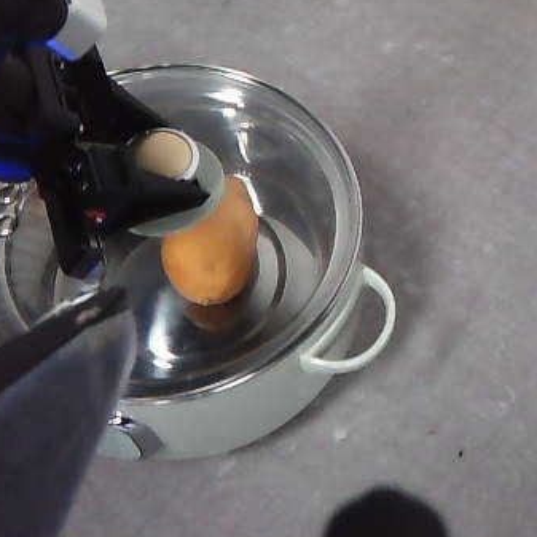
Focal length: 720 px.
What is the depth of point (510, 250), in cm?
60.3
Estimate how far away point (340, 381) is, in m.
0.54
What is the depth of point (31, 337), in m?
0.10
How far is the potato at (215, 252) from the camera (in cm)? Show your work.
Physical span ≈ 7.3 cm
Endpoints: (176, 290), (255, 215)
Span in the image = √((255 − 176)² + (290 − 215)²) = 109 px
Depth = focal length × physical span / span in the image = 720 × 7.3 / 109 = 48.2 cm
